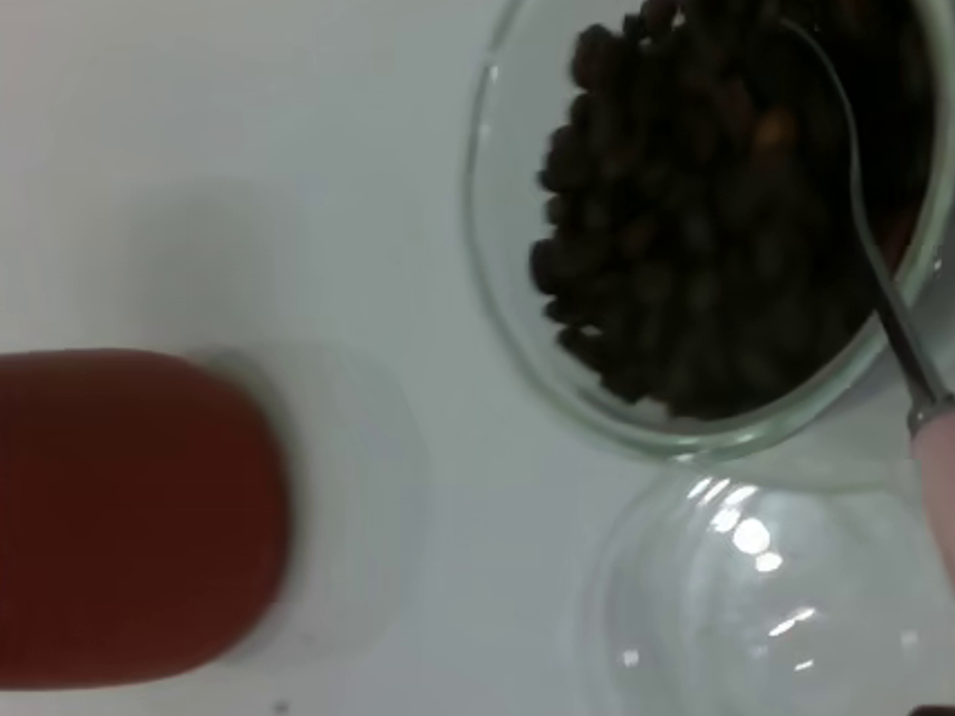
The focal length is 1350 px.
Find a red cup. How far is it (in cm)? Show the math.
Location: (74, 514)
Opposite edges: (73, 351), (73, 685)
Span in the image = 685 − 351 = 334 px
Physical span ≈ 8.6 cm
Depth = focal length × physical span / span in the image = 1350 × 8.6 / 334 = 34.8 cm
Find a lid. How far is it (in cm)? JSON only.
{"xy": [764, 636], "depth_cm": 27.6}
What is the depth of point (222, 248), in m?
0.395
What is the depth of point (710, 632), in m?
0.285
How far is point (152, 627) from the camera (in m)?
0.347
